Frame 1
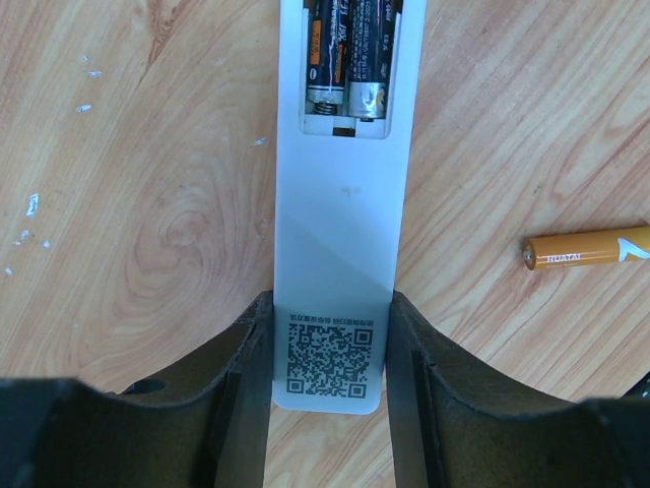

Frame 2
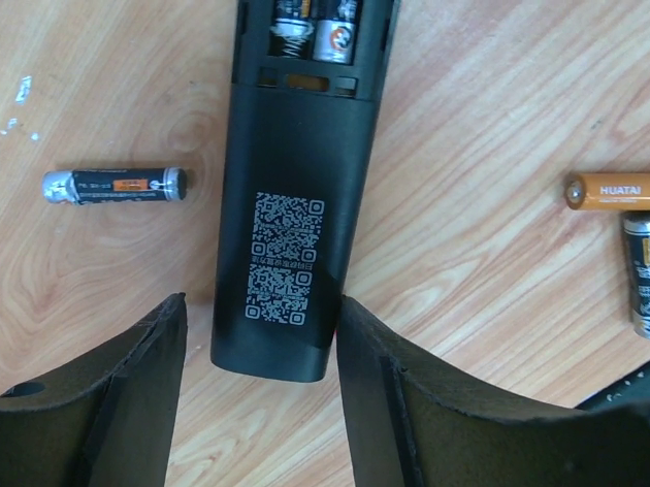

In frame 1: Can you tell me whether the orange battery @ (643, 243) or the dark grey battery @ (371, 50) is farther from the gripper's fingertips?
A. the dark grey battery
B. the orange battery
B. the orange battery
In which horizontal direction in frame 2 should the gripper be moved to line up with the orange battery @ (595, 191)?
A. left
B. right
B. right
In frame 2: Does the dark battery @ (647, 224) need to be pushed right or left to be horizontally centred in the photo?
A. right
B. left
B. left
